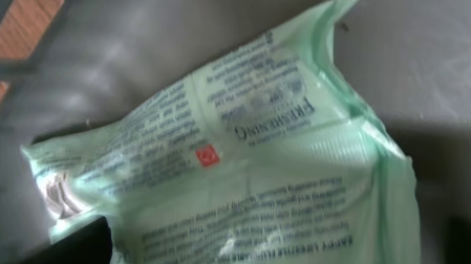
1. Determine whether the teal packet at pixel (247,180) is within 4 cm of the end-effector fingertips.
Yes.
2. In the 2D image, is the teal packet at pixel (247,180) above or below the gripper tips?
Above.
